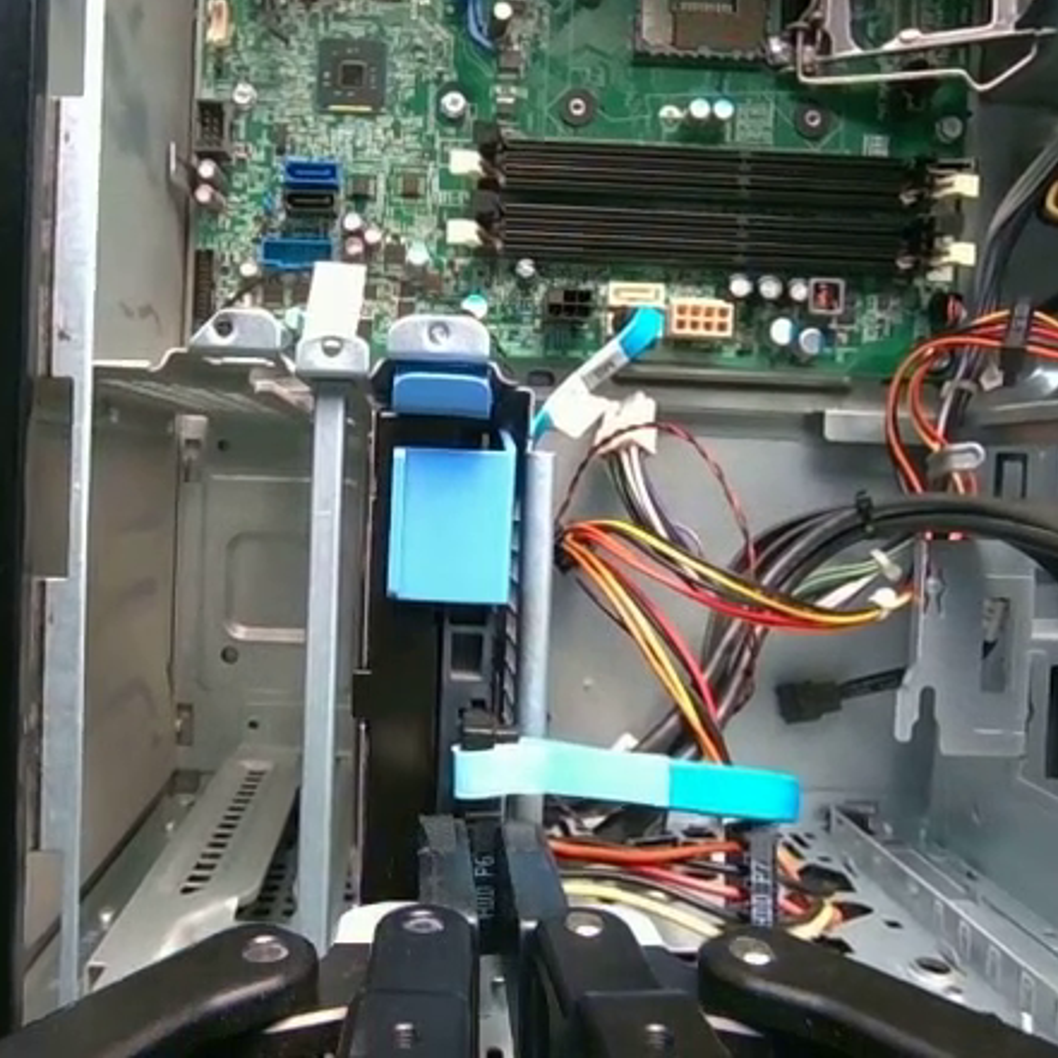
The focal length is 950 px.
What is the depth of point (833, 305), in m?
0.300
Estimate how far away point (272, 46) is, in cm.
30.2
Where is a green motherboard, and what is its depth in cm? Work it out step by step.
Position in the image: (533, 68)
Opposite edges: (199, 123), (964, 146)
Size in the image = √((964 - 199)² + (146 - 123)²) = 765 px
Real size ≈ 24.5 cm
Distance from the camera = focal length × real size / size in the image = 950 × 24.5 / 765 = 30.4 cm
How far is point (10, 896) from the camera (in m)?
0.148
